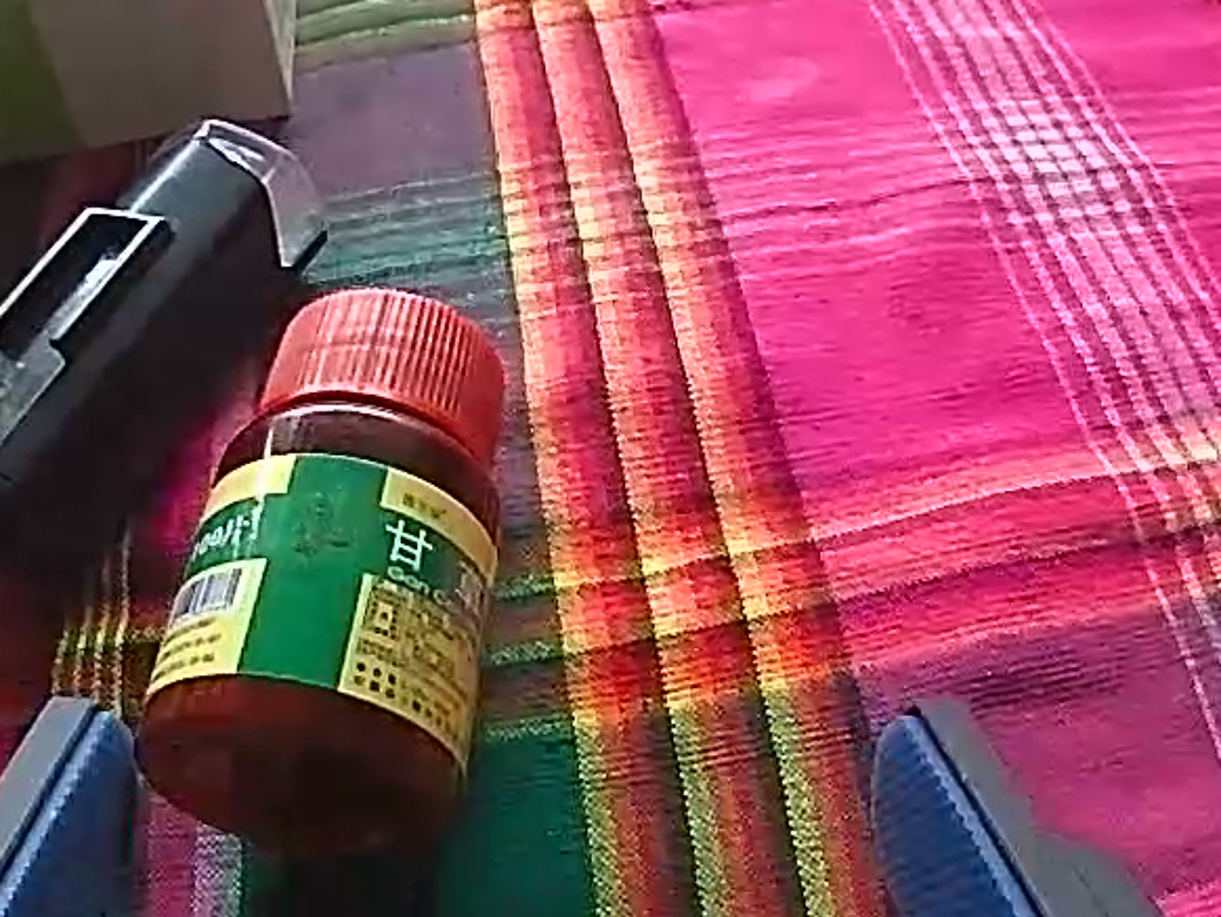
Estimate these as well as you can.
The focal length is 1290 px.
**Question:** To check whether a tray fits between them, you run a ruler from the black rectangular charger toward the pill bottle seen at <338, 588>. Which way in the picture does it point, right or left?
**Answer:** Right.

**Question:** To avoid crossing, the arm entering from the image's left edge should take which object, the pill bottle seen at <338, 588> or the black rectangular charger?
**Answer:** The black rectangular charger.

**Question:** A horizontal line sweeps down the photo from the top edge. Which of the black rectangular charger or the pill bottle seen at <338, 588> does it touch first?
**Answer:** The black rectangular charger.

